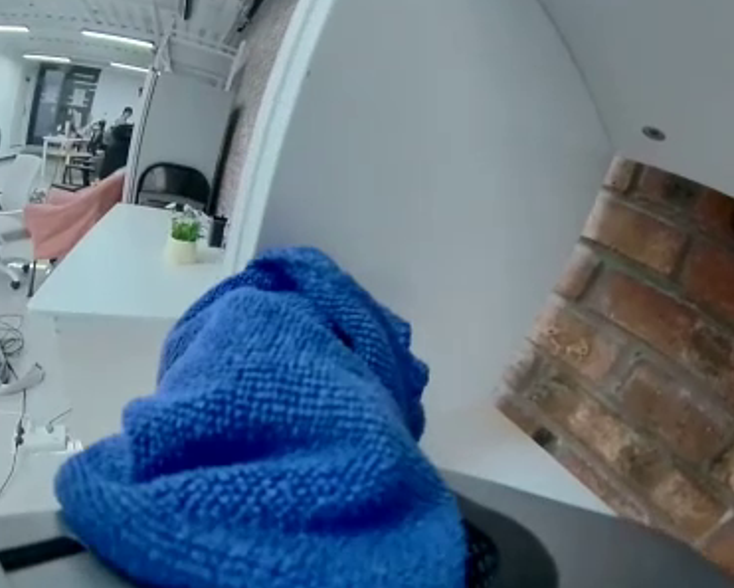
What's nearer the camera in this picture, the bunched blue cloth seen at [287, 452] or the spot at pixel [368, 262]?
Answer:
The bunched blue cloth seen at [287, 452].
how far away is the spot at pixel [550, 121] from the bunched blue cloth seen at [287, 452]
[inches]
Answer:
6.8 in.
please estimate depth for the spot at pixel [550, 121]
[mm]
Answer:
124 mm.
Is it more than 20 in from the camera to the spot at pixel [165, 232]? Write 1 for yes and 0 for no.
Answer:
1
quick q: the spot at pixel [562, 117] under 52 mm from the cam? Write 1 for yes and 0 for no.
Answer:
0
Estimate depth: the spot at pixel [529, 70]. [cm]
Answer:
10.2 cm.
